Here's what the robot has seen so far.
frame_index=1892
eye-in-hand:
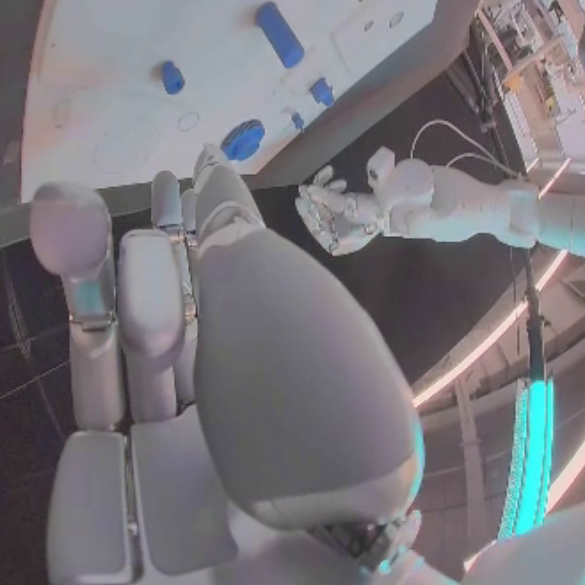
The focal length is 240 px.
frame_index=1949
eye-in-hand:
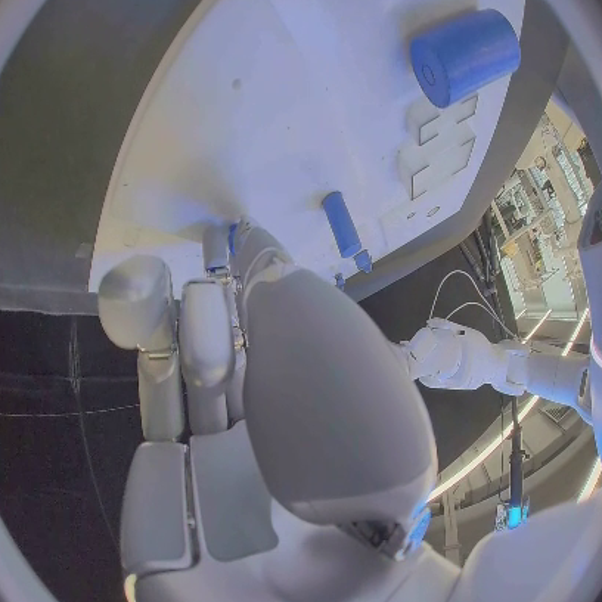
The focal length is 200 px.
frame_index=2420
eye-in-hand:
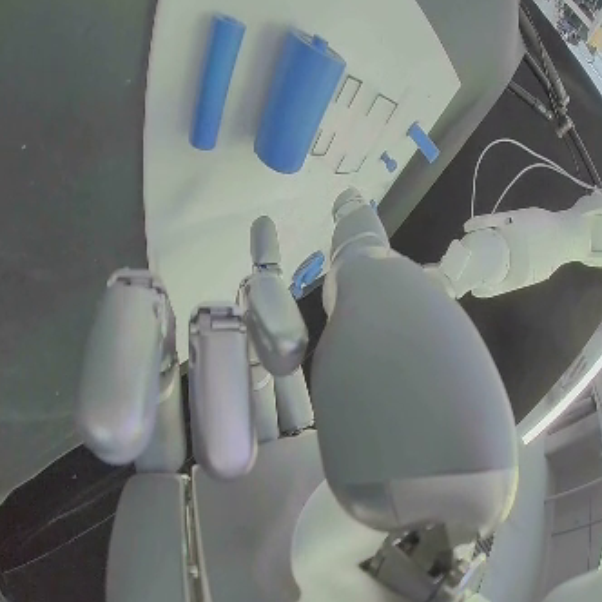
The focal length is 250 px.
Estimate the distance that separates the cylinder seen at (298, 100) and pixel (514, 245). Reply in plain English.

The real-world distance between the cylinder seen at (298, 100) and pixel (514, 245) is approximately 38.4 cm.

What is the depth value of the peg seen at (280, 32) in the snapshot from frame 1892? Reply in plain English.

The z-distance from the camera to the peg seen at (280, 32) in the snapshot from frame 1892 is 11.6 cm.

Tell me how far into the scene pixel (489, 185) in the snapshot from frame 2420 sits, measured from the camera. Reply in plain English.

Pixel (489, 185) in the snapshot from frame 2420 appears at a camera distance of 54.8 cm.

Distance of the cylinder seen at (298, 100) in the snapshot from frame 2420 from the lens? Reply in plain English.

The camera sees the cylinder seen at (298, 100) in the snapshot from frame 2420 at a depth of 10.8 cm.

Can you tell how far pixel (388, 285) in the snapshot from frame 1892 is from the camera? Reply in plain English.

The camera is separated from pixel (388, 285) in the snapshot from frame 1892 by 98.4 cm.

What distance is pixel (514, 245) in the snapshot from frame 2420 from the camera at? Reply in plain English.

Pixel (514, 245) in the snapshot from frame 2420 appears at a camera distance of 29.1 cm.

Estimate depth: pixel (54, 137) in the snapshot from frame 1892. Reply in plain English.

Relative to the camera, pixel (54, 137) in the snapshot from frame 1892 sits at a depth of 9.8 cm.

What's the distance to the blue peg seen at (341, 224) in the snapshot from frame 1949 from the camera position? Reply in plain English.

The blue peg seen at (341, 224) in the snapshot from frame 1949 has a depth from the camera of 13.4 cm.

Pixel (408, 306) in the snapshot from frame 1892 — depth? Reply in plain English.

The distance from the camera to pixel (408, 306) in the snapshot from frame 1892 is 98.5 cm.

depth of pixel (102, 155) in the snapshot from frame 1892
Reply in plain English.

From the lens, pixel (102, 155) in the snapshot from frame 1892 is about 14.9 cm away.

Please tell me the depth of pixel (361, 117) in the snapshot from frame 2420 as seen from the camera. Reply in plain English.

In camera coordinates, pixel (361, 117) in the snapshot from frame 2420 has a depth of 16.5 cm.

